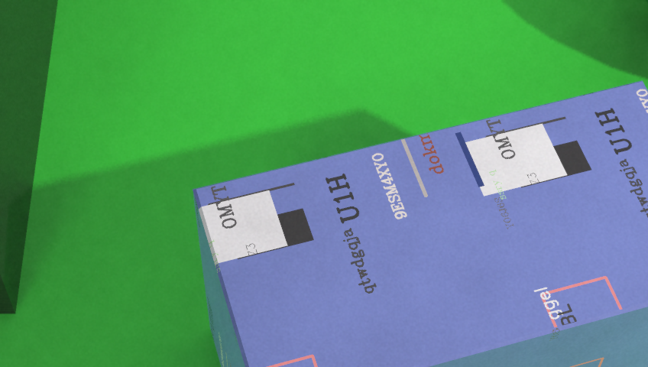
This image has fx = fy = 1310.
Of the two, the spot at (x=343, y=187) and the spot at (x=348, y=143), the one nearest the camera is the spot at (x=343, y=187).
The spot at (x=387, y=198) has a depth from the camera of 12.9 inches.
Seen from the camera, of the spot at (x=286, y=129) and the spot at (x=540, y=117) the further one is the spot at (x=286, y=129).
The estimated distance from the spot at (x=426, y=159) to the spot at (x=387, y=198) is 0.6 inches.
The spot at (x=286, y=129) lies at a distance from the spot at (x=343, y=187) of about 4.2 inches.
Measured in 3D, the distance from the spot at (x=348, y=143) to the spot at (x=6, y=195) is 4.4 inches.
